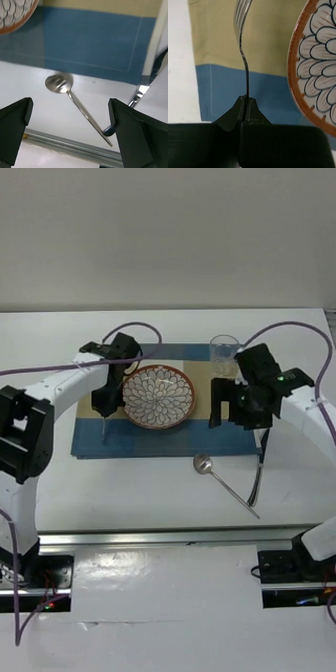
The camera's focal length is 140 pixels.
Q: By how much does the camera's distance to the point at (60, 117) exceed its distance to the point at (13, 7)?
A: 96 millimeters
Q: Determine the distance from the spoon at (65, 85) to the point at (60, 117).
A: 88 millimeters
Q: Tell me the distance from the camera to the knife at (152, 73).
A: 234 millimeters
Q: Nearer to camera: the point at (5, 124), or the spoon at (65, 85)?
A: the point at (5, 124)
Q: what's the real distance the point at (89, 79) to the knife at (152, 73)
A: 106 millimeters
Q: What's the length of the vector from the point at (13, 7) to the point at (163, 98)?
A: 299 millimeters
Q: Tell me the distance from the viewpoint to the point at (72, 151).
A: 361 millimeters
